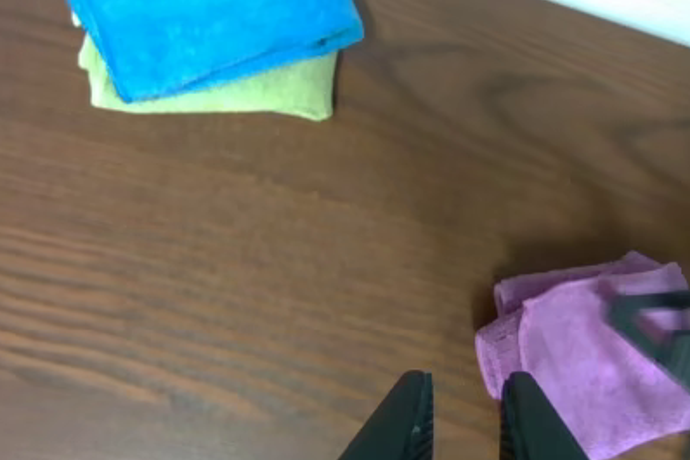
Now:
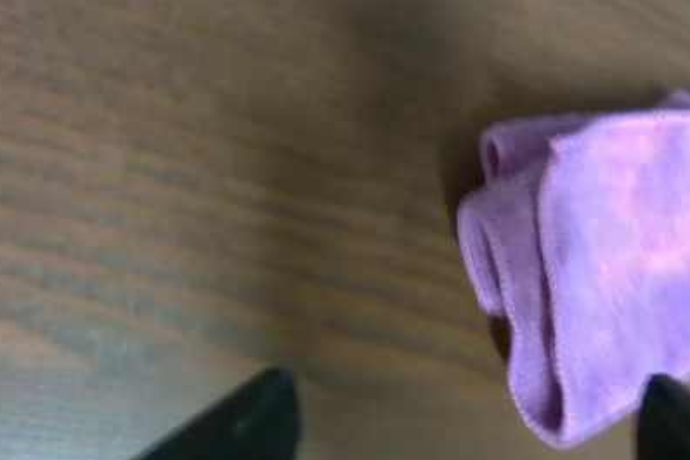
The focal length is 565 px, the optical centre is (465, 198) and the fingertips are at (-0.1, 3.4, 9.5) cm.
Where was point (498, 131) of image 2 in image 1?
[503, 284]
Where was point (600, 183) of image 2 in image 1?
[563, 319]
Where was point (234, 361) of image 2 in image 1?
[346, 422]
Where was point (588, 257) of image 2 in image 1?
[555, 366]
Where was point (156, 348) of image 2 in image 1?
[305, 411]
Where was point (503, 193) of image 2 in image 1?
[499, 326]
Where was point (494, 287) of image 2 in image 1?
[494, 382]
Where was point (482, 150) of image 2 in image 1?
[495, 295]
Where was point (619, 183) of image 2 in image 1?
[577, 319]
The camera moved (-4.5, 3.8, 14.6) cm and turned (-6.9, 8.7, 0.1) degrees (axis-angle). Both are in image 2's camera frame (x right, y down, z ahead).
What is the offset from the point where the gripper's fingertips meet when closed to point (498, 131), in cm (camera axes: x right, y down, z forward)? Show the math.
Match in image 1: (503, 284)
Lens distortion: small
With the camera's turn undone = (503, 284) rotated by (6.9, -8.7, -0.1) degrees = (417, 215)
Shift in y = 215 - 131 = 84 px
Pixels from centre = 215 - 198 = 17 px
Depth = (focal length * move down - pixels from centre * move ahead) / shift = (565 * 3.8 - 17 * 14.6) / 84 = (2147 - 248.2) / 84 = 1898.8 / 84 = 22.6 cm
Right of the camera = (x - centre x) * depth / focal length = (498 - 465) * 22.6 / 565 = 1.3 cm
Down from the camera = (y - centre y) * depth / focal length = (131 - 198) * 22.6 / 565 = -2.7 cm
From the fingertips = (right, down, depth) - fingertips = (1.3, -2.7, 22.6) - (-0.1, 3.4, 9.5) = (1.4, -6.1, 13.1) cm
Between the fingers? no
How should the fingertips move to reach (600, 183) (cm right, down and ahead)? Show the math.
Match in image 1: (563, 319)
Lens distortion: small
With the camera's turn undone = (563, 319) rotated by (6.9, -8.7, -0.1) degrees = (475, 248)
Shift in x = 475 - 600 = -125 px
Pixels from centre = 475 - 465 = 10 px
Depth = (focal length * move right - pixels from centre * move ahead) / shift = (565 * (-4.5) - 10 * 14.6) / (-125) = (-2542.5 - 146) / (-125) = -2688.5 / (-125) = 21.5 cm
Right of the camera = (x - centre x) * depth / focal length = (600 - 465) * 21.5 / 565 = 5.1 cm
Down from the camera = (y - centre y) * depth / focal length = (183 - 198) * 21.5 / 565 = -0.6 cm
From the fingertips = (right, down, depth) - fingertips = (5.1, -0.6, 21.5) - (-0.1, 3.4, 9.5) = (5.2, -4.0, 12.0) cm
Between the fingers? no
